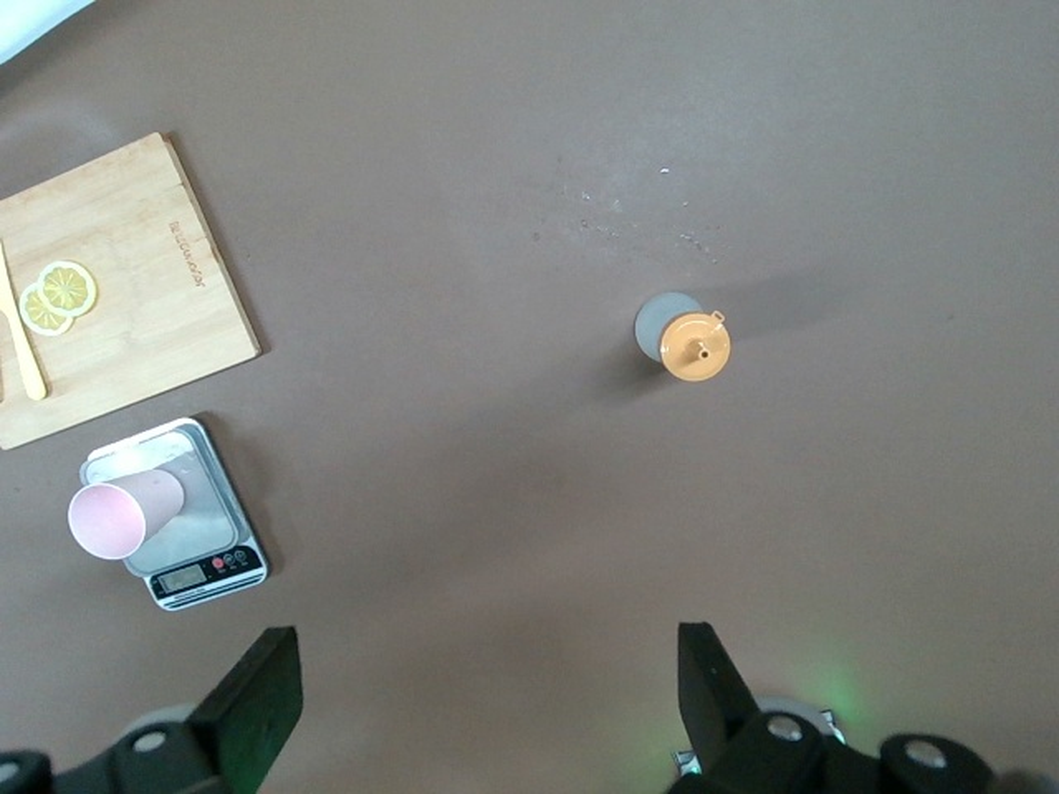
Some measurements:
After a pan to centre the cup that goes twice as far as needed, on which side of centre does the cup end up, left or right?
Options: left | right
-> right
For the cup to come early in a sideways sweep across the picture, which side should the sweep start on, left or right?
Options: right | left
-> left
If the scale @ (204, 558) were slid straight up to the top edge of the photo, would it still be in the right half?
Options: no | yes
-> no
